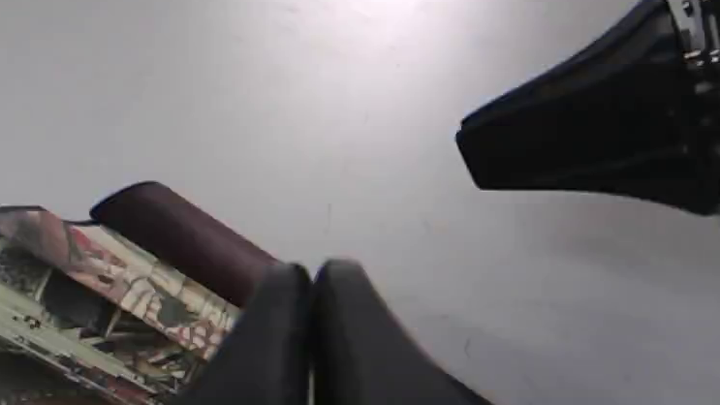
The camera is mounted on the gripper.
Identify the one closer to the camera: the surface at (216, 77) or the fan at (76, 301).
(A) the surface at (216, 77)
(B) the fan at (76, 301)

(B) the fan at (76, 301)

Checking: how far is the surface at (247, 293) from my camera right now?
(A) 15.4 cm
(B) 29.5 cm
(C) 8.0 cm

(B) 29.5 cm

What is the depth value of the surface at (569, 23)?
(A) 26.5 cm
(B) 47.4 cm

(B) 47.4 cm

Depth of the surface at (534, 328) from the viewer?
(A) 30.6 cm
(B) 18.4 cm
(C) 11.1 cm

(A) 30.6 cm

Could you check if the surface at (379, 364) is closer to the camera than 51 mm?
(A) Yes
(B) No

(B) No

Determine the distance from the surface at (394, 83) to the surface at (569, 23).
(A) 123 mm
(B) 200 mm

(A) 123 mm

